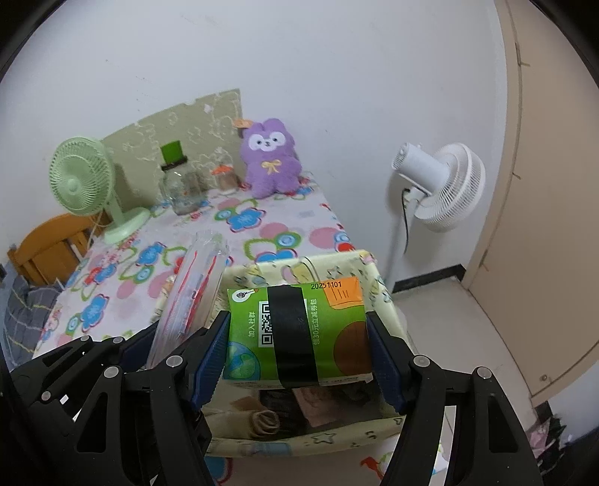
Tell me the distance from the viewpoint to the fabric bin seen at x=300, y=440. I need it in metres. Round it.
0.09m.

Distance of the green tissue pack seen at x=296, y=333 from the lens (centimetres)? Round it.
10cm.

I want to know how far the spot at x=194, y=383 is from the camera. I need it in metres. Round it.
0.06m.

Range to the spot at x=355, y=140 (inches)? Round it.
24in.

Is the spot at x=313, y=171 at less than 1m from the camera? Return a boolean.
True

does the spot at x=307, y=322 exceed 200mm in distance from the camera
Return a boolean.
False

